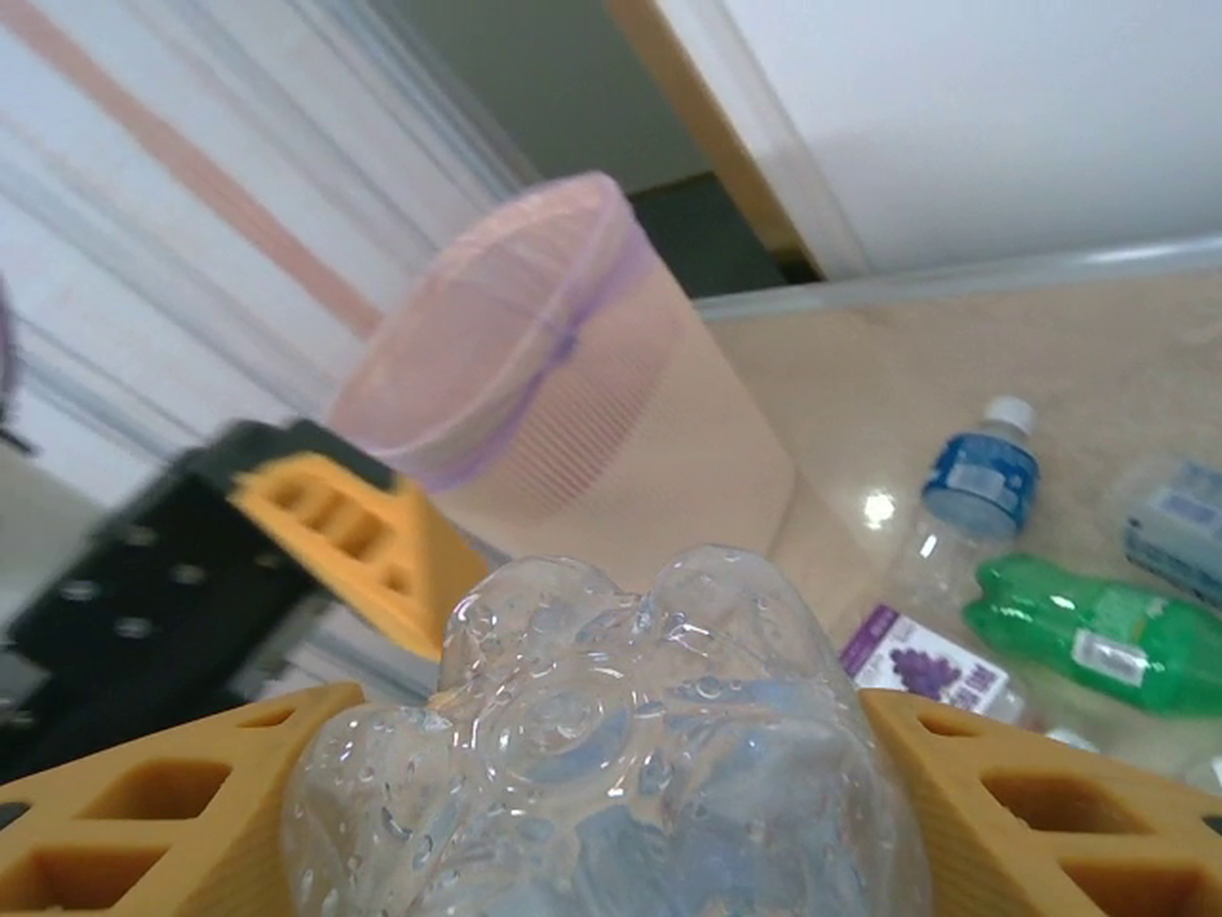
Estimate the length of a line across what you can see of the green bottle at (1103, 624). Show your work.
Physical span ≈ 5.5 cm
Endpoints: (1086, 684), (1116, 583)
Span in the image = √((1116 − 1086)² + (684 − 583)²) = 105 px
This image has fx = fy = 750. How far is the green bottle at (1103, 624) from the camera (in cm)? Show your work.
Distance from the camera = focal length × physical span / span in the image = 750 × 5.5 / 105 = 39.3 cm
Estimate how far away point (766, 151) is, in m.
0.781
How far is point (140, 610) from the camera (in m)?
0.177
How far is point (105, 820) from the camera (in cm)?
6.5
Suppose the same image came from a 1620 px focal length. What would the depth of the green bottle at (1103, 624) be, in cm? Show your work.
Distance from the camera = focal length × physical span / span in the image = 1620 × 5.5 / 105 = 84.9 cm
